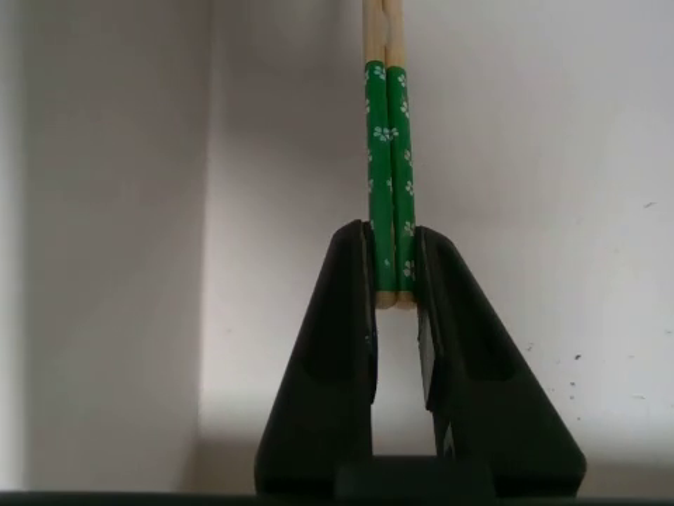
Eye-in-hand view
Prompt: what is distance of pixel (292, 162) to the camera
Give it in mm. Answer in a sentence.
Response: Pixel (292, 162) has a depth from the camera of 232 millimeters.

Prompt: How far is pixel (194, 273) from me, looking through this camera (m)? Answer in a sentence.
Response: In camera coordinates, pixel (194, 273) has a depth of 0.236 meters.

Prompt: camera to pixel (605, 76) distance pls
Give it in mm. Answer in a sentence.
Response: From the lens, pixel (605, 76) is about 213 millimeters away.

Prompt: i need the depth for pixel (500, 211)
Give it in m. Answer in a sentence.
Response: Pixel (500, 211) lies at roughly 0.229 meters from the camera.

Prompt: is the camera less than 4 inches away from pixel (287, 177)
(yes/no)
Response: No.

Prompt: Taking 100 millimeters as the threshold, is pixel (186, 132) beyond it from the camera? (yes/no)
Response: Yes.

